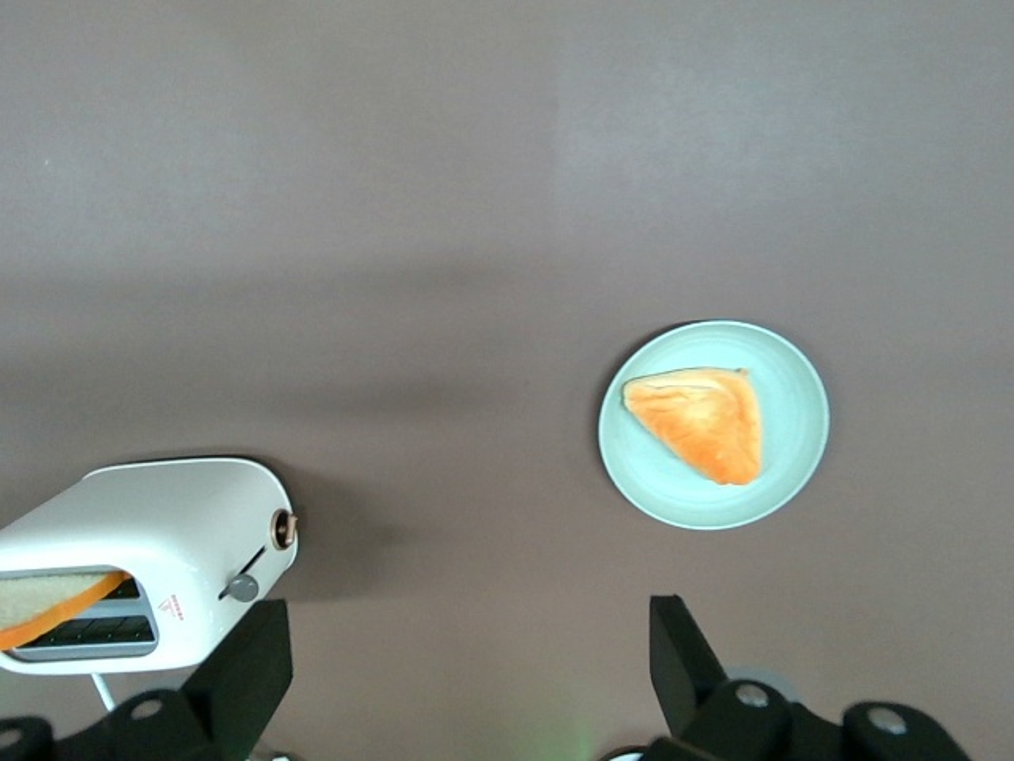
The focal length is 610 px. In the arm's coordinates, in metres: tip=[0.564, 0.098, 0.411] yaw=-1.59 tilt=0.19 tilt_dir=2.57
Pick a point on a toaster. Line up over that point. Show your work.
Toaster: pixel (160, 516)
Spot straight below the gripper: (549, 311)
Error right in the picture ≈ -0.315 m
Error up in the picture ≈ -0.147 m
Picture right, in the arm's axes = (cos(yaw), sin(yaw)) = (cos(-1.59), sin(-1.59)) = (-0.019, -1.000)
Picture up, in the arm's axes = (-sin(yaw), cos(yaw)) = (1.000, -0.019)
Move = error right * picture right + error up * picture up = -0.315 * (-0.019, -1.000) + (-0.147) * (1.000, -0.019) = (-0.141, 0.318) m
New position = tip + move = (0.564, 0.098) + (-0.141, 0.318) = (0.423, 0.416) m
Length of the move = sqrt((-0.141)^2 + 0.318^2) = 0.348 m
Lined up before the move (within 0.02 m)? 0.348 >= 0.02, so no
